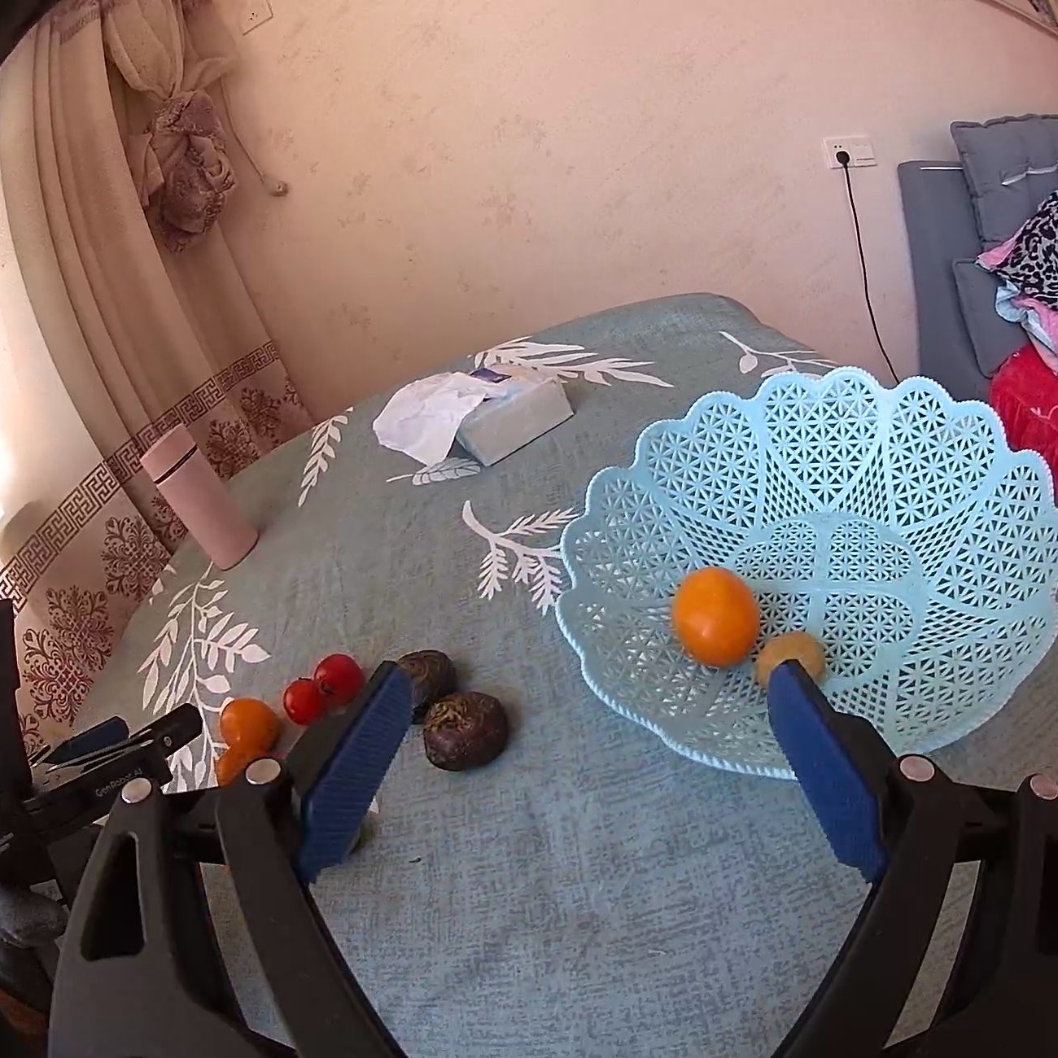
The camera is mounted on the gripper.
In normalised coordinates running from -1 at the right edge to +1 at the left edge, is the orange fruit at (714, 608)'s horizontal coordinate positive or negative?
negative

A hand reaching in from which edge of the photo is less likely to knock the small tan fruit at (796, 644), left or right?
left

